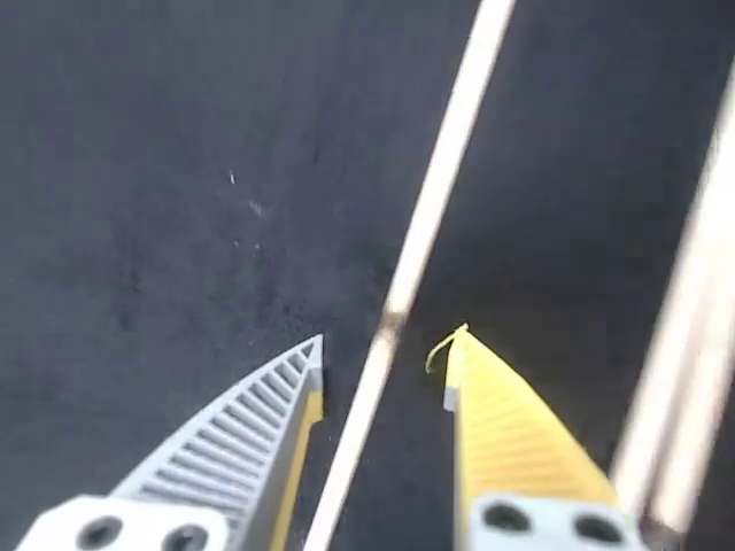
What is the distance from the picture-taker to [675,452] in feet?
0.47

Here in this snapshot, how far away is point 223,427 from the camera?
0.321 feet

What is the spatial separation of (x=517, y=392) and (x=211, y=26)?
0.12m

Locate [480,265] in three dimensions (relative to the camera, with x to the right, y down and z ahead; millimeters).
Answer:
(34, -1, 143)

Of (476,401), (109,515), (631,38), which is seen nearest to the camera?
(109,515)

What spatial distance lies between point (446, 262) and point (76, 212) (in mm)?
106

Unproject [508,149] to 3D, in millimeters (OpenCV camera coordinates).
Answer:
(41, -32, 139)

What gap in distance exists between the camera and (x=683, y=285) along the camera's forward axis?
139mm

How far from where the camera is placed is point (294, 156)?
0.14m

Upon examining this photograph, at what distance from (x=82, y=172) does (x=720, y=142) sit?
0.17m

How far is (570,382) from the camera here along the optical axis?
145mm

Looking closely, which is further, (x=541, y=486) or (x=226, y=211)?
(x=226, y=211)

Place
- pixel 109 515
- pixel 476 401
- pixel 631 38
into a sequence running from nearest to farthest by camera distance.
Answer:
1. pixel 109 515
2. pixel 476 401
3. pixel 631 38

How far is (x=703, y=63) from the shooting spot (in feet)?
0.44

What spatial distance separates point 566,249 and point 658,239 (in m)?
0.02

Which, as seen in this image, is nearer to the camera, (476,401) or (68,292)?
(476,401)

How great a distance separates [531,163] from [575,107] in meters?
0.02

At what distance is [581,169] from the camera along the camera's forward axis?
0.454 feet

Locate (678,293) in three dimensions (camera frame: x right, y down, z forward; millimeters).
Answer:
(86, 6, 140)

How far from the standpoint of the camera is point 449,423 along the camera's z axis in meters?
0.15

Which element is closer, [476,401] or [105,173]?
[476,401]

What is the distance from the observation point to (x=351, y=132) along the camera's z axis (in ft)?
0.47

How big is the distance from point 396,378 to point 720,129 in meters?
0.11
